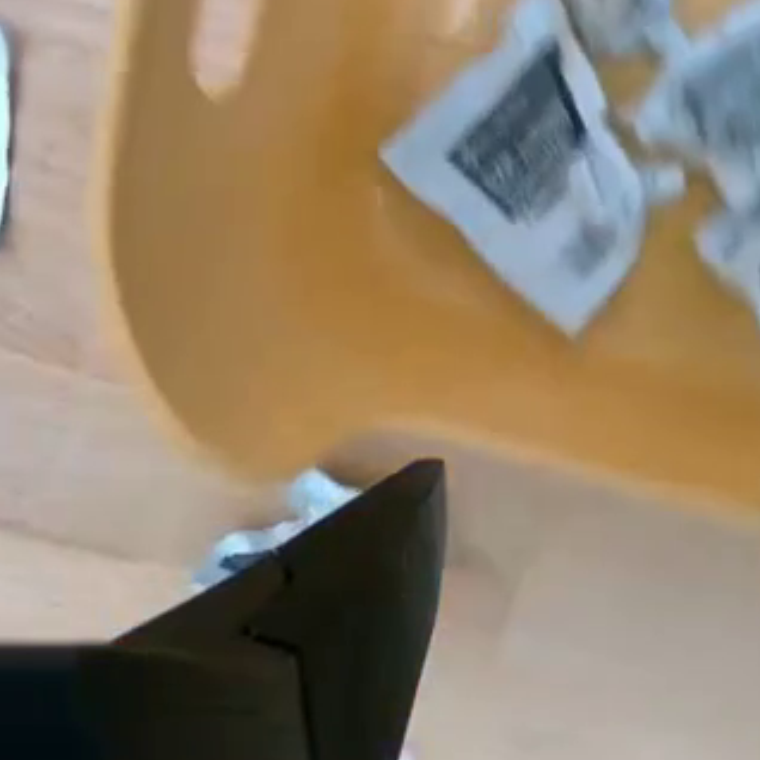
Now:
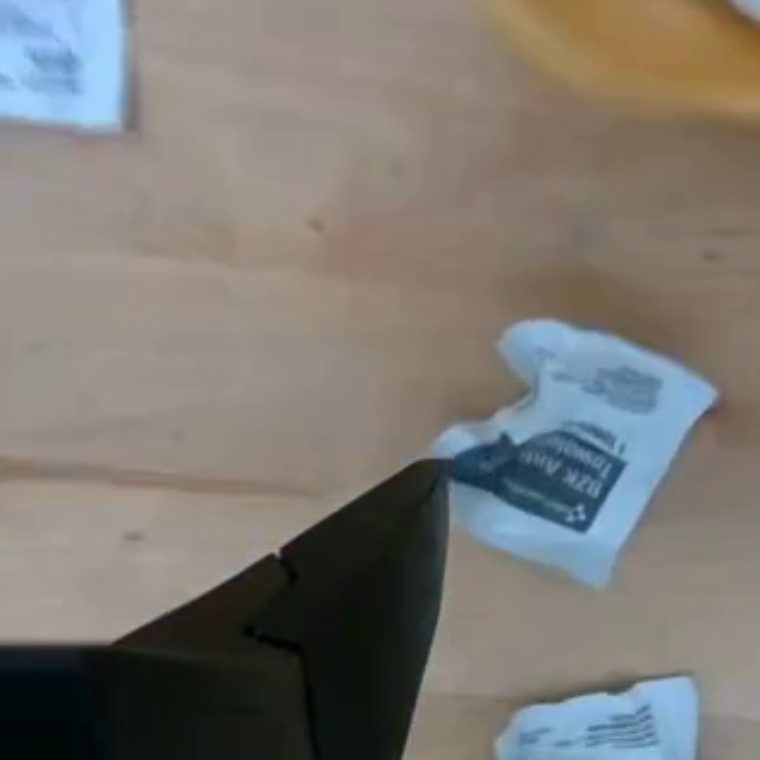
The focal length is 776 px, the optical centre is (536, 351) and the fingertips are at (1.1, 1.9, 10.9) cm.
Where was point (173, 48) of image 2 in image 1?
[45, 193]
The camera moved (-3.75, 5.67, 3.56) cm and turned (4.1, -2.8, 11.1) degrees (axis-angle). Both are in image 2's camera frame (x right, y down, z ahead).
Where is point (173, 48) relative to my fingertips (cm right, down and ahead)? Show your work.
Match in image 1: (45, 193)
Lens distortion: small
Without the rotation = (45, 193) rotated by (-4.1, 2.8, -11.1) degrees = (85, 343)
Parallax in y = 343 − 48 = 295 px
Pixels from centre = 343 − 351 = -8 px
Depth = (focal length × move down − pixels from centre × move ahead) / parallax = (776 × 5.67 − (-8) × 3.56) / 295 = (4399.92 − (-28.48)) / 295 = 4428.4 / 295 = 15.0 cm
Right of the camera = (x − centre x) × depth / focal length = (173 − 536) × 15.0 / 776 = -7.0 cm
Down from the camera = (y − centre y) × depth / focal length = (48 − 351) × 15.0 / 776 = -5.9 cm
From the fingertips = (right, down, depth) − fingertips = (-7.0, -5.9, 15.0) − (1.1, 1.9, 10.9) = (-8.1, -7.8, 4.1) cm
If I closed now, would that point be between the fingertips? no
